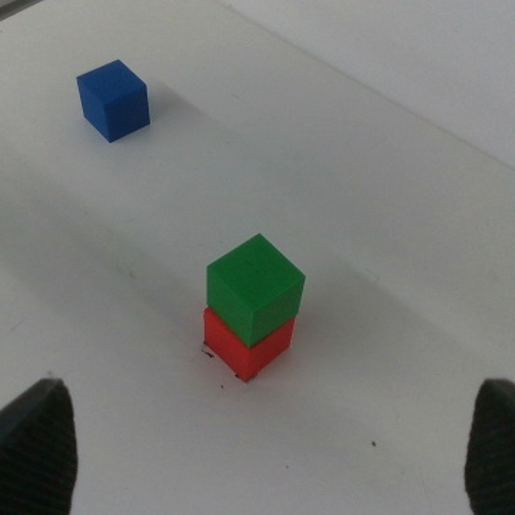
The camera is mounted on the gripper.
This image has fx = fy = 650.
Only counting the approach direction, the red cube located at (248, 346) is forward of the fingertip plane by 316 mm.
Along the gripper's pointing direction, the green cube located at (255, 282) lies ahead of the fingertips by 305 mm.
